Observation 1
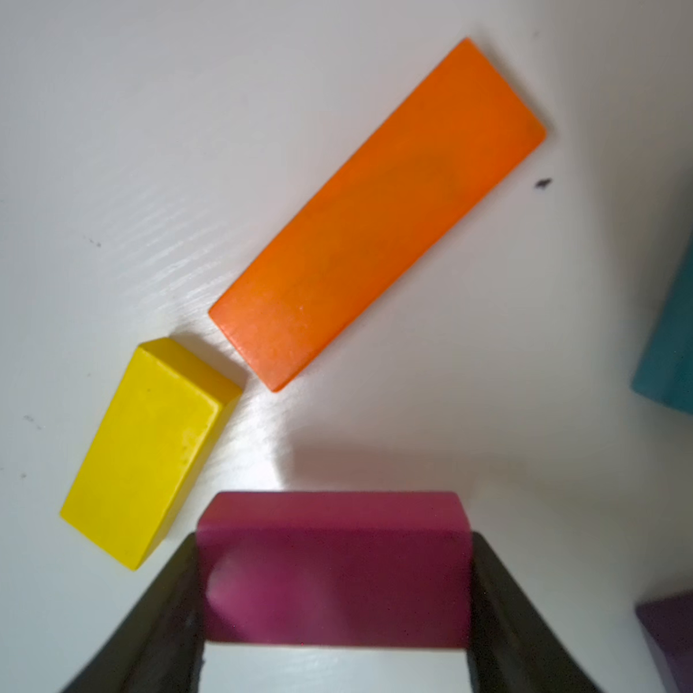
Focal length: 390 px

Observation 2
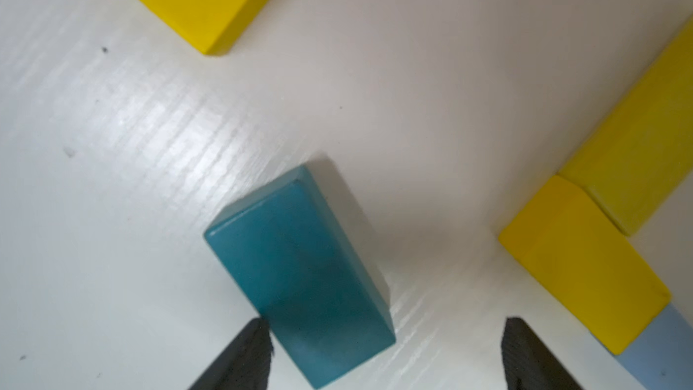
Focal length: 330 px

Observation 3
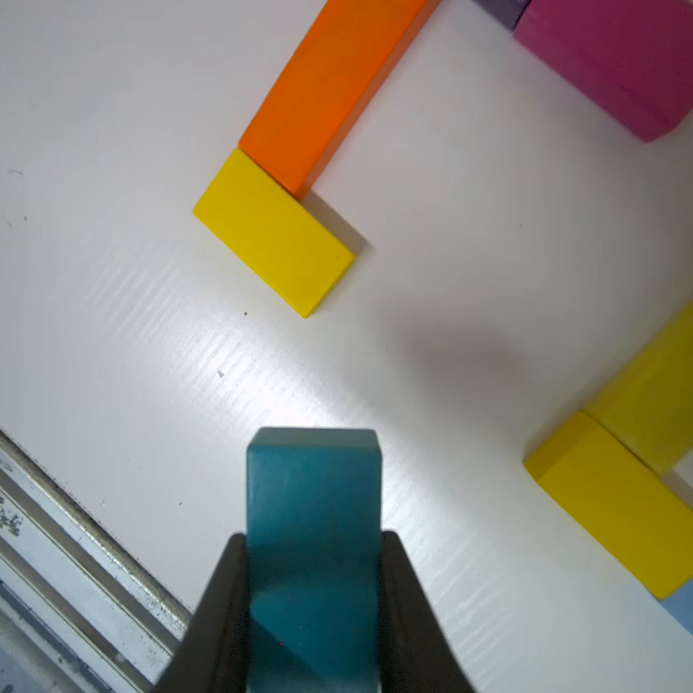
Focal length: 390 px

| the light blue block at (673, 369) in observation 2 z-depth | 5.1 inches |
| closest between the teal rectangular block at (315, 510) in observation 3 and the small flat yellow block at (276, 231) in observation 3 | The teal rectangular block |
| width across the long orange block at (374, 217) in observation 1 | 1.1 inches |
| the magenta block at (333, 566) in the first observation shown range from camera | 3.4 inches |
